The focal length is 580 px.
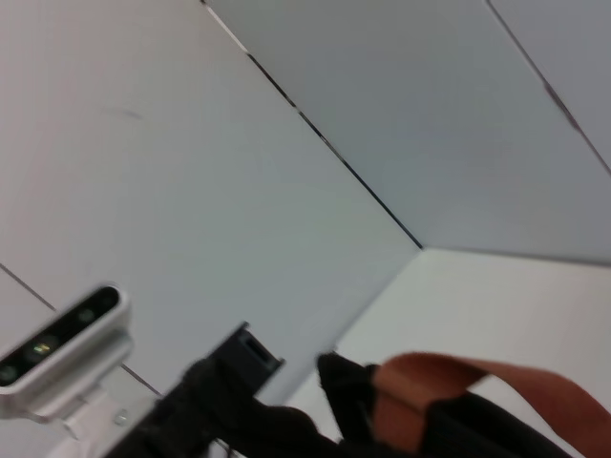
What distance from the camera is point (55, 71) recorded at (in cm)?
70.4

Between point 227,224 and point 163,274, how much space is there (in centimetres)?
10.6

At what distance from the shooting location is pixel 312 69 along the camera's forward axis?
0.684m

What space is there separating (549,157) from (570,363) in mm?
180

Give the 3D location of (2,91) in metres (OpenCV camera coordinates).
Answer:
(-0.365, -0.164, 0.688)

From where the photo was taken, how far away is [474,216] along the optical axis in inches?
26.96

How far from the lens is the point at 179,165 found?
755mm

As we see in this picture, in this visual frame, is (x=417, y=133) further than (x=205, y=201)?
No

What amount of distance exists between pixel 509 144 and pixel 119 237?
1.574 ft

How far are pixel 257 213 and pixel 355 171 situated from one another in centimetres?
15.4

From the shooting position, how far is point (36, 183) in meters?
0.704

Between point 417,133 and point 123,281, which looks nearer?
point 417,133

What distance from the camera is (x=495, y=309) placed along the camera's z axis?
0.637 meters

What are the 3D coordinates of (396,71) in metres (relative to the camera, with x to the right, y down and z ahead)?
(0.083, -0.156, 0.569)

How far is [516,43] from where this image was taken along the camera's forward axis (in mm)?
437

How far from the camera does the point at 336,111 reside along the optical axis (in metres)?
0.722

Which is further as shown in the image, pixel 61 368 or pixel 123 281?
pixel 123 281

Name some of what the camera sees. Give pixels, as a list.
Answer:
- blurred strap (467,383)
